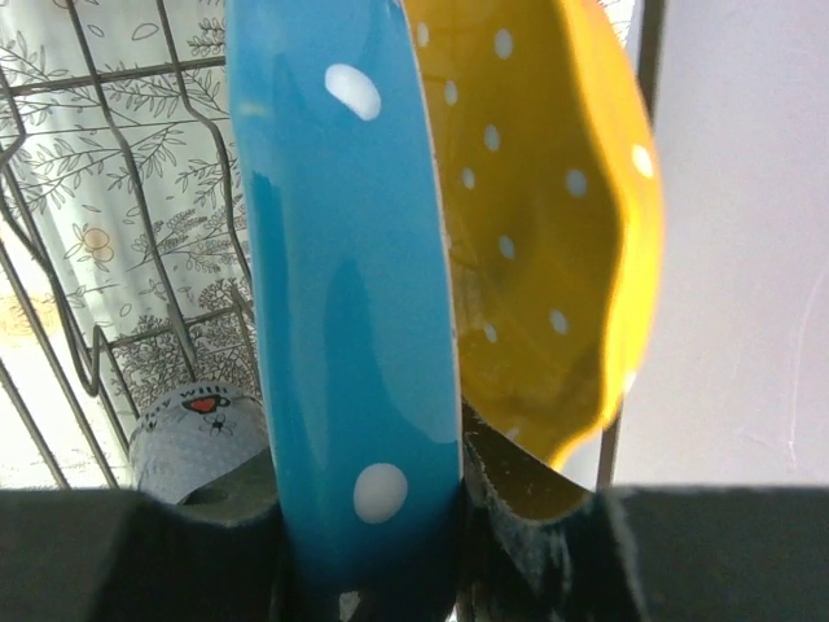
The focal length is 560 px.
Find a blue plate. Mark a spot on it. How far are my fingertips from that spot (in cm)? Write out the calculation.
Where the fingertips would meet: pixel (395, 386), depth ≈ 14.9 cm
Blue plate: pixel (325, 90), depth ≈ 6.7 cm
Ahead = object depth − fingertip depth = 6.7 − 14.9 = -8.2 cm
Right of the fingertips ≈ -0.8 cm
Down from the fingertips ≈ -4.6 cm
Distance = √(ahead² + right² + down²) = √((-8.2)² + (-0.8)² + (-4.6)²) = 9.4 cm
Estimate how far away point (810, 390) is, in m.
0.294
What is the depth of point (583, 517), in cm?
3.9
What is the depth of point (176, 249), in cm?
27.1
